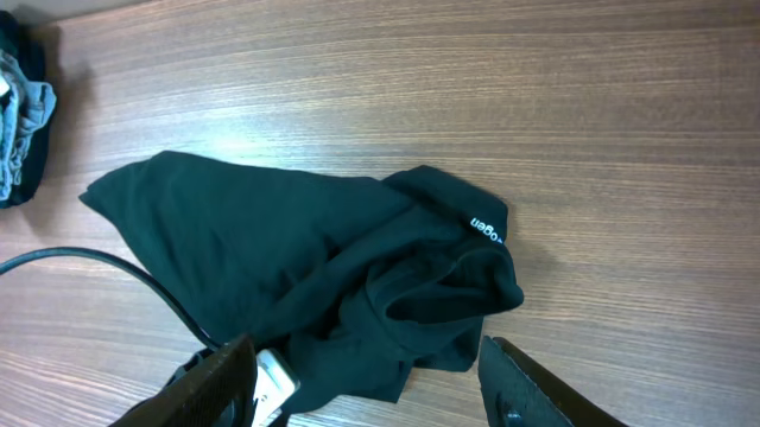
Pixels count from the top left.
would 10 cm of forward travel leave the gripper short of the black garment located at (347,267)
Return a boolean. true
Left or right: where is the black garment located at (347,267) relative to the jaws? left
